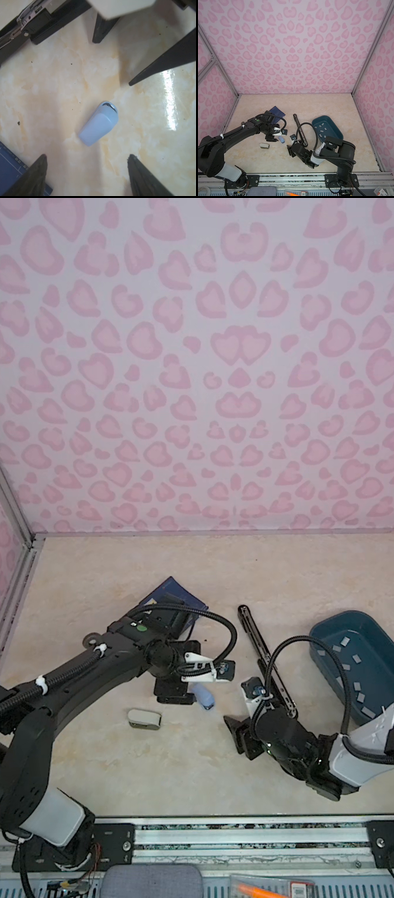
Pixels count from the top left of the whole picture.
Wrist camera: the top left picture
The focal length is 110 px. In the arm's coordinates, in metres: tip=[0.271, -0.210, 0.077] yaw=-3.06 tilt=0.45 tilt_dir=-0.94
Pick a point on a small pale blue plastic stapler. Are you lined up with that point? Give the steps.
Small pale blue plastic stapler: pixel (99, 126)
Going straight down, the gripper lands at: (94, 139)
Gap right in the picture ≈ 0.006 m
Gap up in the picture ≈ 0.018 m
Picture right, in the arm's axes = (cos(yaw), sin(yaw)) = (cos(-3.06), sin(-3.06)) = (-0.997, -0.082)
Picture up, in the arm's axes = (-sin(yaw), cos(yaw)) = (0.082, -0.997)
Move = gap right · picture right + gap up · picture up = 0.006 · (-0.997, -0.082) + 0.018 · (0.082, -0.997) = (-0.005, -0.018) m
Goal = tip + move = (0.271, -0.210) + (-0.005, -0.018) = (0.266, -0.228) m
Length of the move = √((-0.005)² + (-0.018)²) = 0.019 m
Lined up (within 0.02 m)? 0.019 < 0.02, so yes
